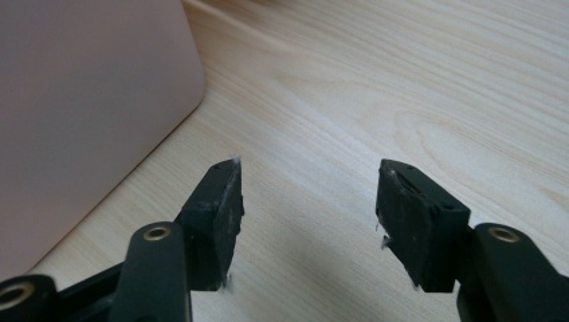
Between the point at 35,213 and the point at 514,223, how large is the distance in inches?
8.51

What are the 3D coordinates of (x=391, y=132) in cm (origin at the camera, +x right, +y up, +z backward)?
(6.0, 1.6, -16.5)

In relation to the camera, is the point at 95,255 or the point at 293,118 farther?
the point at 293,118

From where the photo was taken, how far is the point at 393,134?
0.537 ft

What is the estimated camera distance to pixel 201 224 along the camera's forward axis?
70mm

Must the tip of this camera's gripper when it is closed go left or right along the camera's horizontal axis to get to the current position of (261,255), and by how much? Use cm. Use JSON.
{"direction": "left", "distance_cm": 2.0}

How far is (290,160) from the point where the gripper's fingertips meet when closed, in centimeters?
4.6

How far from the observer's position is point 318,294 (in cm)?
12.9

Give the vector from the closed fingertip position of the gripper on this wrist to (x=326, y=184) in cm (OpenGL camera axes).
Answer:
(1.3, -0.6, -3.9)

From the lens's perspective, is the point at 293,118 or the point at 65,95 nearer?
the point at 65,95

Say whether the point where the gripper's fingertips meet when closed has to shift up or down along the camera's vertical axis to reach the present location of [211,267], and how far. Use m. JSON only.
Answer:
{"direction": "down", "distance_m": 0.020}

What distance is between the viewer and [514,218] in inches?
5.63

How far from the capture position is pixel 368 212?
14.5cm

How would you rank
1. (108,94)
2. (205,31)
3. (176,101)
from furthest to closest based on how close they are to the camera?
(205,31)
(176,101)
(108,94)

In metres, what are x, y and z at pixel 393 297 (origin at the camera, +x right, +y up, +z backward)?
(0.048, -0.060, -0.128)

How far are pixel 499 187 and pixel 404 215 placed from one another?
0.103 metres

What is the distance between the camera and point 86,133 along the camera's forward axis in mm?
118

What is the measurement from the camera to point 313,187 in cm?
15.1

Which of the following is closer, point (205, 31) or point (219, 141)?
point (219, 141)

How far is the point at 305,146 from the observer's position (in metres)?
0.161

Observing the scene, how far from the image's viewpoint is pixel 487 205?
14.6cm

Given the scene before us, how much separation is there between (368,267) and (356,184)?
0.134ft

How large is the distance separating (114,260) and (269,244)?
0.072 metres

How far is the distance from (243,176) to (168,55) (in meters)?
0.068

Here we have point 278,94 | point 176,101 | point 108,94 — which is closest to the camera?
point 108,94

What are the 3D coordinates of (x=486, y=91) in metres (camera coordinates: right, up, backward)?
(0.123, 0.042, -0.176)
